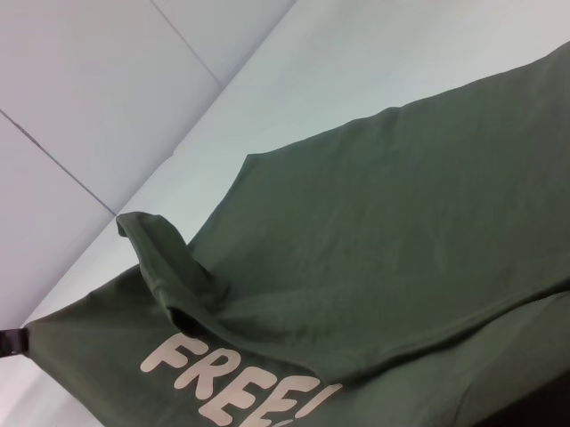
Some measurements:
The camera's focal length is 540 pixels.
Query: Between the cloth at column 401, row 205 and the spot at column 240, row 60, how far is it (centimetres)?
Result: 90.1 cm
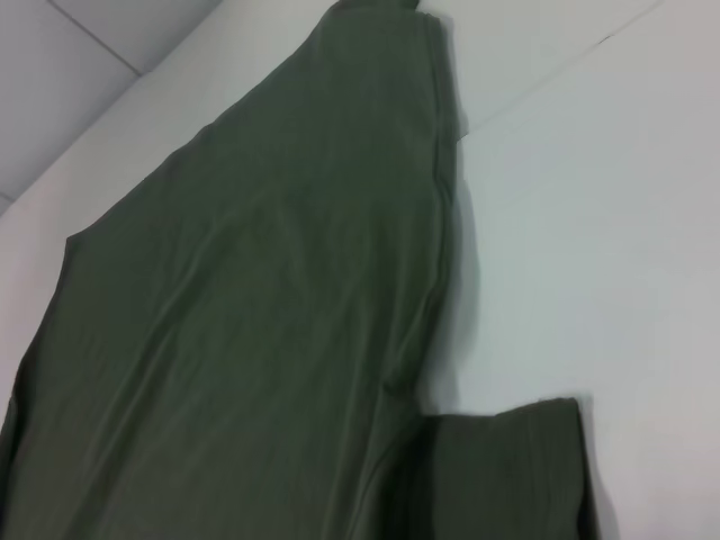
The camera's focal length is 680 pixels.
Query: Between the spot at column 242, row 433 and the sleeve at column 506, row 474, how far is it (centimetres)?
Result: 17.3 cm
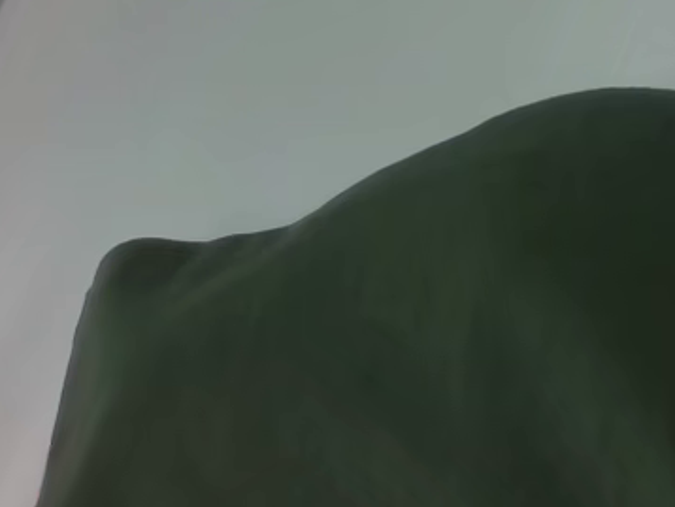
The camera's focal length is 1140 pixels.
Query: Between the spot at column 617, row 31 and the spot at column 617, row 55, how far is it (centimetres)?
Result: 1.0 cm
